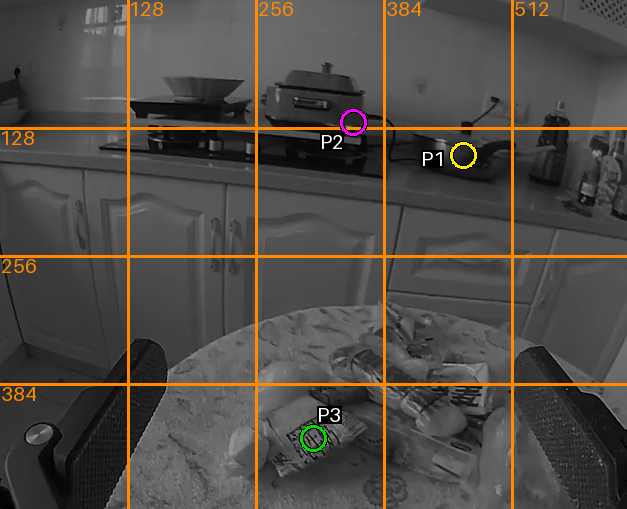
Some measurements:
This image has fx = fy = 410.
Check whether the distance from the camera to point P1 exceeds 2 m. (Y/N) N
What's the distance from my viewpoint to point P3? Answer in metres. 0.323 m
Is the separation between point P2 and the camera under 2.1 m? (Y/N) Y
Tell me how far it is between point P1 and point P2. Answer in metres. 0.310 m
